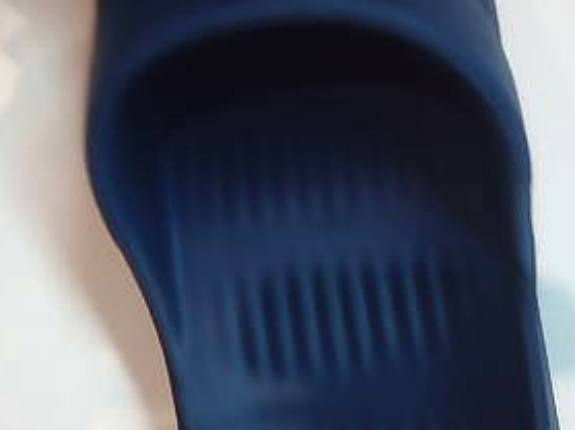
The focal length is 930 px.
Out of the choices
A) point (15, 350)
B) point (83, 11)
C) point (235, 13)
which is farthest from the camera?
point (83, 11)

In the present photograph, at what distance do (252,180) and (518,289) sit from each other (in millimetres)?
75

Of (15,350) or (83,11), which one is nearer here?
(15,350)

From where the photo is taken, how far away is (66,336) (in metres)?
0.28

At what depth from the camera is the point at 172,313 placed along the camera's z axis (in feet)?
0.79

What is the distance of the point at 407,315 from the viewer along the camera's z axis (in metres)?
0.24

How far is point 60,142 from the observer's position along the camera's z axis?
1.011ft

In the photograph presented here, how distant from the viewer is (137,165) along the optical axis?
0.828 ft

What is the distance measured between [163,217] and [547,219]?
0.11 metres

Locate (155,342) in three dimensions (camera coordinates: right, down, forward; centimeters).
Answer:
(-3.8, 3.7, 27.1)

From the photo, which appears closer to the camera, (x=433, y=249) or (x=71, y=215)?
(x=433, y=249)

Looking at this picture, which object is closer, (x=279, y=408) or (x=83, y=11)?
(x=279, y=408)

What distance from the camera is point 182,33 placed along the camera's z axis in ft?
0.74

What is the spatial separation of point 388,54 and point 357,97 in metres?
0.01

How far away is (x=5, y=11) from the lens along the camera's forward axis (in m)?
0.34

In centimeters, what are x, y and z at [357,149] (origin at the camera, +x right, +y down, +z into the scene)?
(1.9, -1.8, 25.9)

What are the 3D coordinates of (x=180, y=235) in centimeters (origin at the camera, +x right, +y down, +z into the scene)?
(-2.9, 0.6, 25.5)

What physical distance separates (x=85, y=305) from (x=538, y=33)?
0.529 ft

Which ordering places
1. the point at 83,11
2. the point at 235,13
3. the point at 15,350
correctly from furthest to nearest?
the point at 83,11 → the point at 15,350 → the point at 235,13

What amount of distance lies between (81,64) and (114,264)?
7.9 cm

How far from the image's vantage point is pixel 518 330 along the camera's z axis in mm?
232

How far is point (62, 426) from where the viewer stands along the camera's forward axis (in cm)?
26.1

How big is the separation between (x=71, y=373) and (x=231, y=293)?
0.196ft
